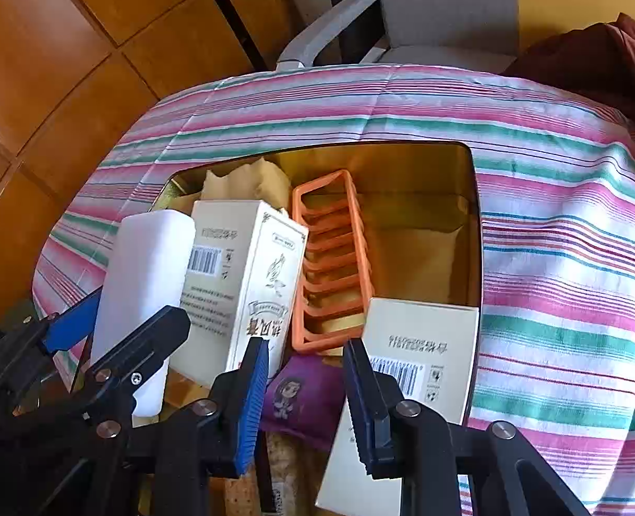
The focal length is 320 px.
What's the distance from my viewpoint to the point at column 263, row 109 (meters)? 0.393
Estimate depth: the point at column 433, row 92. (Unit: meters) 0.292
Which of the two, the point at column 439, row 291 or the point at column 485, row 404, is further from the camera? point at column 439, row 291
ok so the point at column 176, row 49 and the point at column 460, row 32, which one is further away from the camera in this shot point at column 176, row 49
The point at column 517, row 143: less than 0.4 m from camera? yes
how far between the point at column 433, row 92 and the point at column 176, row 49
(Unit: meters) 0.818
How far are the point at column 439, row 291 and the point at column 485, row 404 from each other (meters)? 0.078
